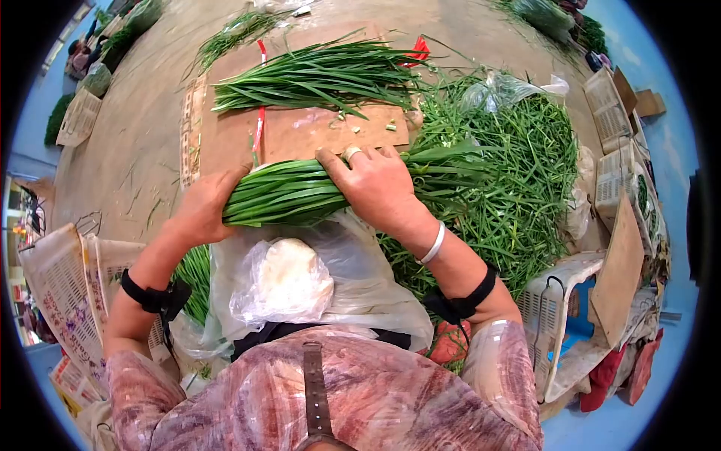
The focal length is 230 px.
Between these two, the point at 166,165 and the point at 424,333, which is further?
the point at 166,165

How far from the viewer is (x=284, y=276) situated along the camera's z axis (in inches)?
12.93

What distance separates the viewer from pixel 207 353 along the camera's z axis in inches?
22.21

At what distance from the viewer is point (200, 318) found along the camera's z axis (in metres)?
0.656

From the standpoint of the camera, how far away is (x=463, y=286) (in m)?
0.256

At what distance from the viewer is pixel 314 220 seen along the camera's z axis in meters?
0.315

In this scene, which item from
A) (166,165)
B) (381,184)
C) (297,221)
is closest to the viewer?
(381,184)

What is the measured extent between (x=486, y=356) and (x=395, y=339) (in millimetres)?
199

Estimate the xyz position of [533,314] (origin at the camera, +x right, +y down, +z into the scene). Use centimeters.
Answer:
(64.7, 30.9, 59.5)

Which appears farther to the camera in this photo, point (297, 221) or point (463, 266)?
point (297, 221)

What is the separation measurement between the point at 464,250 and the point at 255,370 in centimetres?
27.3

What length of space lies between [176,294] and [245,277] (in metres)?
0.121

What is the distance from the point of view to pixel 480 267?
259mm

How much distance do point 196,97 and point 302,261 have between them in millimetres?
561

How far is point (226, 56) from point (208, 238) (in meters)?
0.532

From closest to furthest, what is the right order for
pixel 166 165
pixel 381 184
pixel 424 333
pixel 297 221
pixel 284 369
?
pixel 284 369, pixel 381 184, pixel 297 221, pixel 424 333, pixel 166 165

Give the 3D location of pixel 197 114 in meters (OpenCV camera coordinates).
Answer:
(-0.408, -0.294, 0.441)

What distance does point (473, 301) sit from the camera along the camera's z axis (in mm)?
259

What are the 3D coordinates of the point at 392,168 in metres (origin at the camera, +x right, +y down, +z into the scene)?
(0.043, -0.069, 0.256)

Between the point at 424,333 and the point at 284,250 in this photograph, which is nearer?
the point at 284,250

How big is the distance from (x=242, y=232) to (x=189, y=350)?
565 millimetres

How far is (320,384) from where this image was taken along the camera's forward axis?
0.186 metres

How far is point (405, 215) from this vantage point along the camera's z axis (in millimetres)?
253
